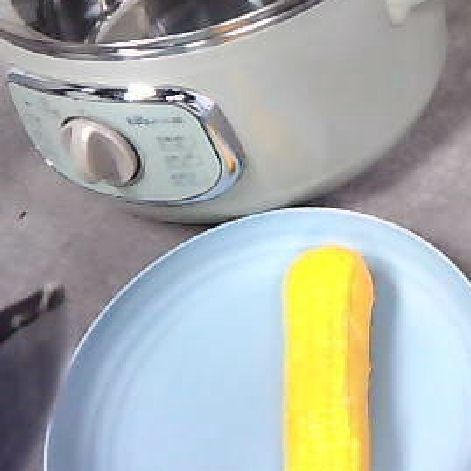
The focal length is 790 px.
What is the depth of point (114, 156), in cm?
36.3
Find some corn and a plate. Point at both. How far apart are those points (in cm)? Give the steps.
Corn: at (326, 293), depth ≈ 35.1 cm
Plate: at (163, 442), depth ≈ 34.9 cm
Difference across the image ≈ 9.7 cm
Depth difference = 35.1 - 34.9 = 0.2 cm
Straight-line distance = √(difference across the image² + depth difference²) = √(9.7² + 0.2²) = 9.7 cm
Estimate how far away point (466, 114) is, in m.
0.458
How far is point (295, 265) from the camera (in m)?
0.369
